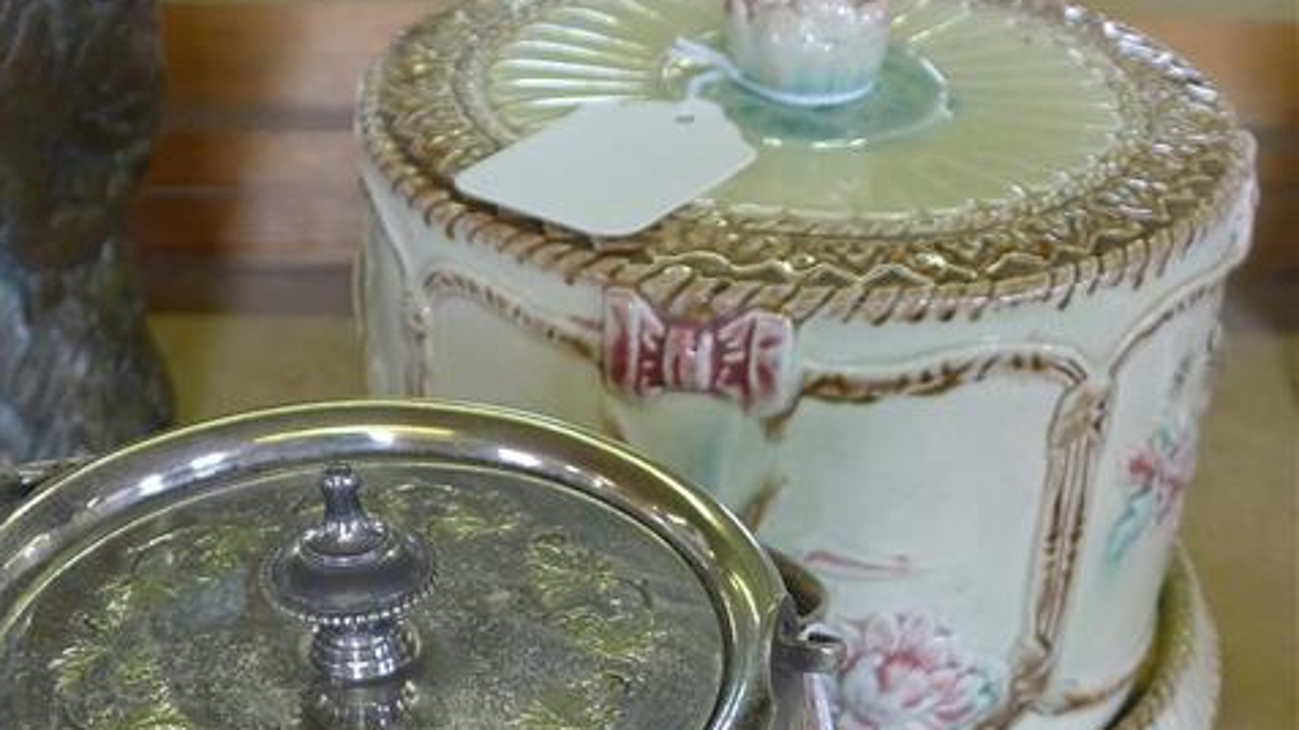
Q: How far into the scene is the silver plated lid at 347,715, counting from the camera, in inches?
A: 17.5 inches.
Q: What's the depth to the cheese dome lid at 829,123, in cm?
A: 58.1 centimetres.
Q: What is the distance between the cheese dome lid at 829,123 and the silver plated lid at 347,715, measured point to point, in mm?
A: 194 millimetres.
